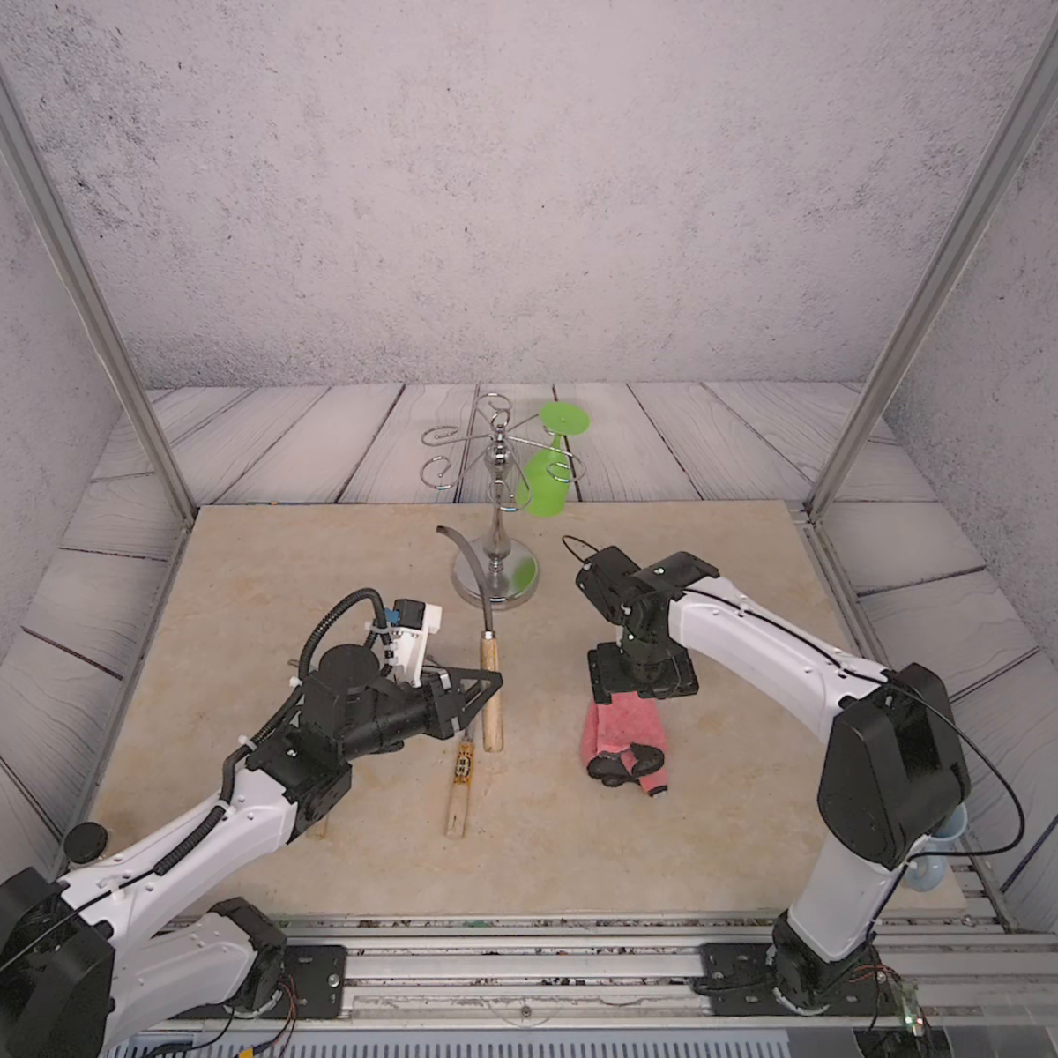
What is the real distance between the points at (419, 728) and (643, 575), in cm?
27.6
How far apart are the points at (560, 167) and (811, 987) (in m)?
0.959
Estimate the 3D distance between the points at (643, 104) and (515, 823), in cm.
90.0
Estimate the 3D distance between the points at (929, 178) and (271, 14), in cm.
82.0
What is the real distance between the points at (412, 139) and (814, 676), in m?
0.757
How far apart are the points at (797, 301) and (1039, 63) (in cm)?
33.1
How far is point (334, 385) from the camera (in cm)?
108.9
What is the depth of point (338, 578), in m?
1.136
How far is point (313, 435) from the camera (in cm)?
115.5
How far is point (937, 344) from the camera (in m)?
0.960
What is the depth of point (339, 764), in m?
0.625
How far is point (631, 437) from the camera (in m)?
1.163
